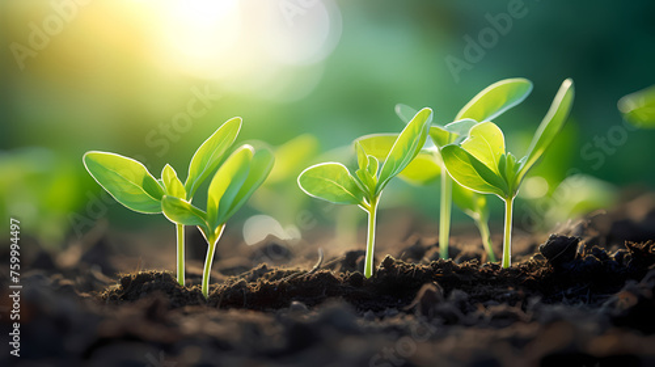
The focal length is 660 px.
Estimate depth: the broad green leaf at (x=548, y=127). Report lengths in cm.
17.7 cm.
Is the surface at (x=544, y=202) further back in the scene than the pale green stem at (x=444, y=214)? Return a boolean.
True
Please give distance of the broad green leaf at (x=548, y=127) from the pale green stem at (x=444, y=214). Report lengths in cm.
4.2 cm.
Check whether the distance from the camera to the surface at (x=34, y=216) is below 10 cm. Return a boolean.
False
